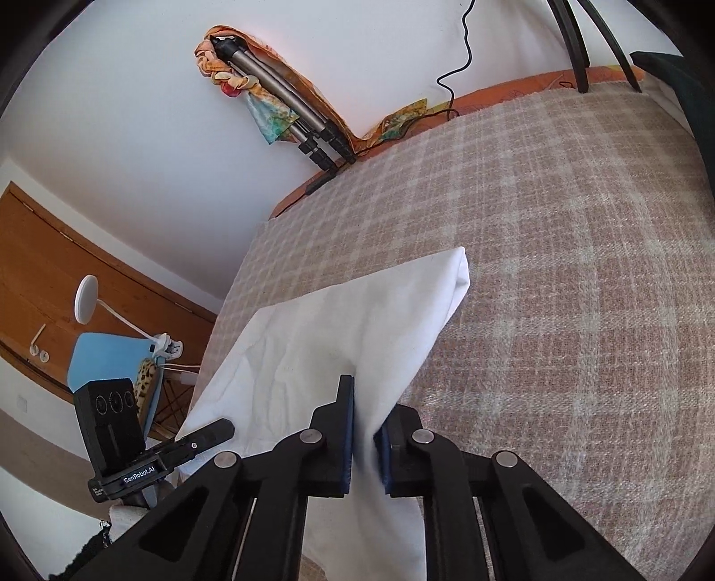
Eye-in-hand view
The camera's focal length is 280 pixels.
[request] Depth to the point at (195, 136), please.
(A) 216 mm (B) 1783 mm (C) 883 mm (D) 437 mm
[reply] D
[request] Check if the point at (544, 199) is closer to camera than the point at (468, 177).
(A) Yes (B) No
[reply] A
[request] Please tell me whether the point at (429, 424) or the point at (188, 111) is farther from the camera.
(A) the point at (188, 111) (B) the point at (429, 424)
[reply] A
[request] What depth does the camera see the point at (523, 175) at?
(A) 33 mm (B) 94 mm (C) 55 mm (D) 159 mm
[reply] D
[request] What's the camera depth reading for the point at (486, 101)?
(A) 45 mm (B) 78 mm (C) 239 mm (D) 137 mm
[reply] C
[request] dist the point at (523, 175) to the point at (486, 101)?
(A) 181 mm (B) 68 mm (C) 111 mm (D) 294 mm
[reply] A
